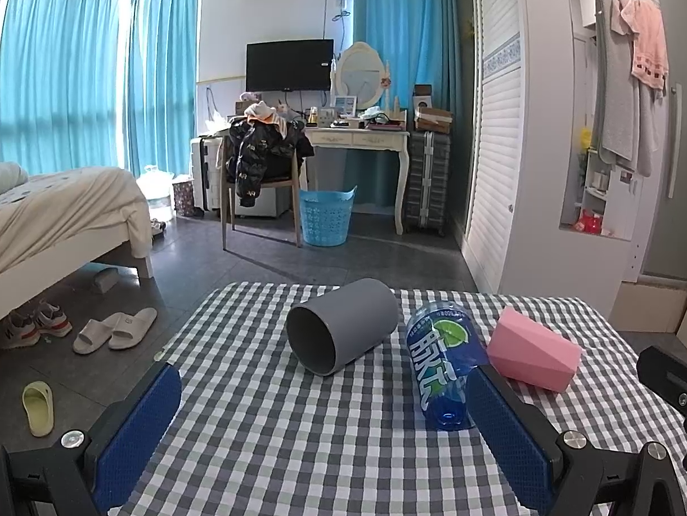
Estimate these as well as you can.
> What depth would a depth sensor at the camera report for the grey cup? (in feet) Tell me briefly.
In this image, the depth of the grey cup is roughly 1 foot.
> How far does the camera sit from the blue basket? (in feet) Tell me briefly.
Along the camera's viewing axis, the blue basket is 7 feet out.
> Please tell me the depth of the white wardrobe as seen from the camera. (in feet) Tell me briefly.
From the viewpoint of this photo, the white wardrobe is 4 feet away.
